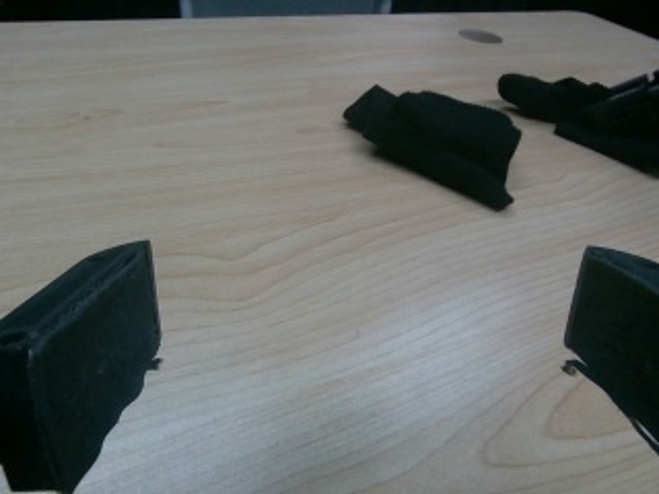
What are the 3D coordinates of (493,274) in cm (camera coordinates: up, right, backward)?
(-1.3, 7.8, -21.6)

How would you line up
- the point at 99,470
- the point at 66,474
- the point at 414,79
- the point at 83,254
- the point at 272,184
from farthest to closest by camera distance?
the point at 414,79 > the point at 272,184 > the point at 83,254 > the point at 99,470 > the point at 66,474

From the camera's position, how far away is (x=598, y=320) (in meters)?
0.085

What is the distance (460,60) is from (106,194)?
0.358 meters

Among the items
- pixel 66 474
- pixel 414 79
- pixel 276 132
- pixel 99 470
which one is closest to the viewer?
pixel 66 474

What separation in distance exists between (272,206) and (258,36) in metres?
0.280

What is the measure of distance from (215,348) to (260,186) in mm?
110

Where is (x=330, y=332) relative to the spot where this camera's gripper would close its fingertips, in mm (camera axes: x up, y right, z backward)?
(-27, -7, -67)

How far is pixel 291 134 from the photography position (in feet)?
0.974

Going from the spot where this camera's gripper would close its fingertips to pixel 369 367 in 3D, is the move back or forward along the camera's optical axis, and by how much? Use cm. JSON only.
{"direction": "forward", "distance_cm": 5.7}

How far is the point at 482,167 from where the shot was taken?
263mm

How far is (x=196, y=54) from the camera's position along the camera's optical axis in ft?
1.274

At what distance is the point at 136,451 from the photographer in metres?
0.138

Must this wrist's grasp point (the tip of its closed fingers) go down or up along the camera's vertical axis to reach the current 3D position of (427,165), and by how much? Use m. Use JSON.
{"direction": "up", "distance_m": 0.056}

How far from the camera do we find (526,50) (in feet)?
1.601

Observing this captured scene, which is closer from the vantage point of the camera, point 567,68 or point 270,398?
point 270,398

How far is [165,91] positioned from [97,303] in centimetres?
29.8

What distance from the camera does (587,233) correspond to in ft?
0.814

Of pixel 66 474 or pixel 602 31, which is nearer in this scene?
pixel 66 474

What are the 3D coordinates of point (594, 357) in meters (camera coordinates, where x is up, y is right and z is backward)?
(-0.021, 0.051, -0.086)

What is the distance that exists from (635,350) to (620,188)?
10.14 inches

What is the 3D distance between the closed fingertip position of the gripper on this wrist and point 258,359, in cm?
7.3

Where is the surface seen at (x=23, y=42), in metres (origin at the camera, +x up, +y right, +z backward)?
(0.176, -0.263, -0.376)

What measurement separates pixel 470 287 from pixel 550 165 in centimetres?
14.5

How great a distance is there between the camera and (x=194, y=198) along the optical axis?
0.237 metres

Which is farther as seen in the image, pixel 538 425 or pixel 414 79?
pixel 414 79

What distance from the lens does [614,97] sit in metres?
0.318
